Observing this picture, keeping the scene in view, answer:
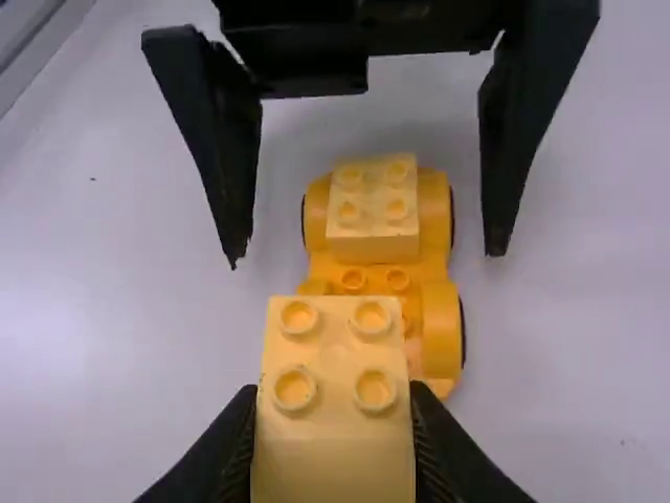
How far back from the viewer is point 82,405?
0.171m

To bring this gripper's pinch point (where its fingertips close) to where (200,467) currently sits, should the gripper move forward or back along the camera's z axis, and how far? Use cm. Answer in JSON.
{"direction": "back", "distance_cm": 3.6}

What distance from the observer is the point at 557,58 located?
0.119 meters

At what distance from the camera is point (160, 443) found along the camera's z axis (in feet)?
0.518

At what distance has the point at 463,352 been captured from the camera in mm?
143

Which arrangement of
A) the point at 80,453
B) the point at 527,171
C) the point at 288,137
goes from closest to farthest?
the point at 527,171, the point at 80,453, the point at 288,137

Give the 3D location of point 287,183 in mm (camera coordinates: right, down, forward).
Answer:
(-25, -38, 213)

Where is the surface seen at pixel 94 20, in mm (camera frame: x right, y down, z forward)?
(-200, -195, 337)

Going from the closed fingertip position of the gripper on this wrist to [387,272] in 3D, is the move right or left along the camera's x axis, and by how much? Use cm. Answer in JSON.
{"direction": "right", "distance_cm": 1.9}

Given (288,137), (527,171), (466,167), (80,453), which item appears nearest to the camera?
(527,171)

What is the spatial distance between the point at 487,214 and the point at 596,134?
9.6cm

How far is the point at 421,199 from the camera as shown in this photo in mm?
155

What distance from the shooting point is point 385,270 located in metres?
0.155

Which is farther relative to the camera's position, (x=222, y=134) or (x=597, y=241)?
(x=597, y=241)

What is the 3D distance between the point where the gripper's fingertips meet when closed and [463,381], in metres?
0.074

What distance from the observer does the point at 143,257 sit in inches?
8.08

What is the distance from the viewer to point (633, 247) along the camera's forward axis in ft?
0.545

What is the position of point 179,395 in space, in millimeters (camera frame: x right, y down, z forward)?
(-64, 57, 166)

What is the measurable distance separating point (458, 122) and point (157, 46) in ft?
0.489

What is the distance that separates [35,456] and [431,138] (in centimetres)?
22.7

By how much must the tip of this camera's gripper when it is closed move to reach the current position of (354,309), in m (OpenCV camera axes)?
(0.004, -0.022, 0.001)

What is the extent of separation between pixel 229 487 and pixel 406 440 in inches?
1.36

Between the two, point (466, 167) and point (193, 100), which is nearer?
point (193, 100)

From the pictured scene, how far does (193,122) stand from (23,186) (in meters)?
0.182

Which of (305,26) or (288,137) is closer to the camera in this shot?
(305,26)

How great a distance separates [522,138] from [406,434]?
9.7cm

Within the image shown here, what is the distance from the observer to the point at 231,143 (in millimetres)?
153
